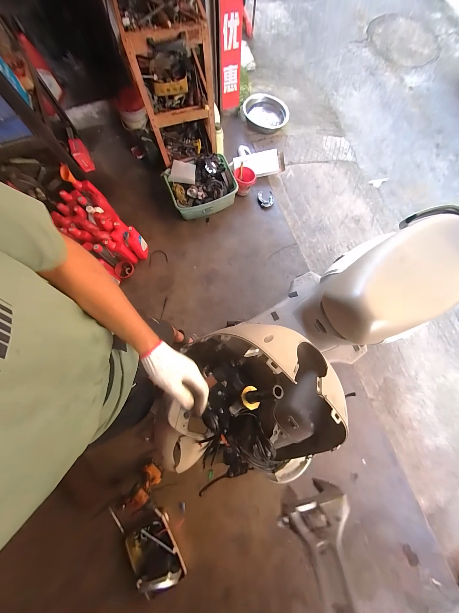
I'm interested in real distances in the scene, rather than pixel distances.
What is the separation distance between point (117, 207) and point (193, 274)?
0.811 metres

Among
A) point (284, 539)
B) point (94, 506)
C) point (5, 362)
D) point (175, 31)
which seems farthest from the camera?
point (284, 539)

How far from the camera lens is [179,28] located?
87.2cm

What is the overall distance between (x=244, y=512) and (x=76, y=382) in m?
1.411

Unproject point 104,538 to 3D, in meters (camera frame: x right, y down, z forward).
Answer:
(-0.715, 1.331, 1.251)

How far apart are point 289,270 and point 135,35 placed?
1.310 m

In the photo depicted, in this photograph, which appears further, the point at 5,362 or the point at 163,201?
the point at 163,201

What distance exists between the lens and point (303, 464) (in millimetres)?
765

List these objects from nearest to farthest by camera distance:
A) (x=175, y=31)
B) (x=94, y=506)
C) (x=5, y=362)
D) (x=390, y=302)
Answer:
(x=5, y=362) < (x=390, y=302) < (x=175, y=31) < (x=94, y=506)

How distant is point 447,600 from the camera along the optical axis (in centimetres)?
121.0

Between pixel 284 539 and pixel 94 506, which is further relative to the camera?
pixel 284 539

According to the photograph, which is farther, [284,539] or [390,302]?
[284,539]

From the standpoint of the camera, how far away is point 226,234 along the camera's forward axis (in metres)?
1.559

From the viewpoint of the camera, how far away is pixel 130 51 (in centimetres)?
93.9

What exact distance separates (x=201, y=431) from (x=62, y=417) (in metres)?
0.467

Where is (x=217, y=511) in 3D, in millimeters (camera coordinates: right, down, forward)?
(-65, 1159, 1235)

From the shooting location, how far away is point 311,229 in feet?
5.359

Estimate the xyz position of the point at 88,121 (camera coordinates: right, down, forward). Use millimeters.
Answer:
(-1150, -1512, 1768)

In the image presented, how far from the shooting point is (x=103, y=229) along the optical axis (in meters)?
1.364

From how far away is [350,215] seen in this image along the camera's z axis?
1695 mm

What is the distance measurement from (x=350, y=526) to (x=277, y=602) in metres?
0.526

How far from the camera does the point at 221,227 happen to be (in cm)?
158.4

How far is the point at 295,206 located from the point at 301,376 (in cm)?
150.6
